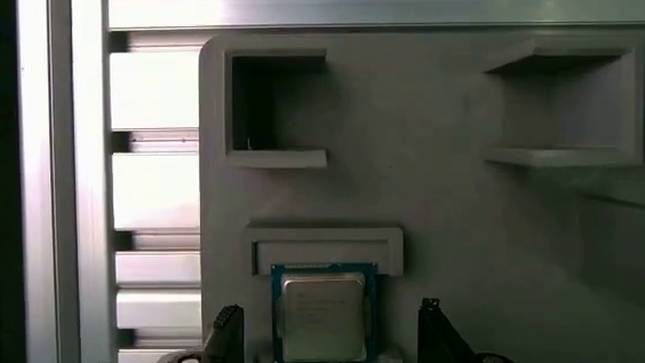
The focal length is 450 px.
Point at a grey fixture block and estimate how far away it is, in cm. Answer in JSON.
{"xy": [573, 89], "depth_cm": 15.6}
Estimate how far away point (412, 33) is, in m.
0.17
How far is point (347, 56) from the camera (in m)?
0.17
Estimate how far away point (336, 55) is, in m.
0.17
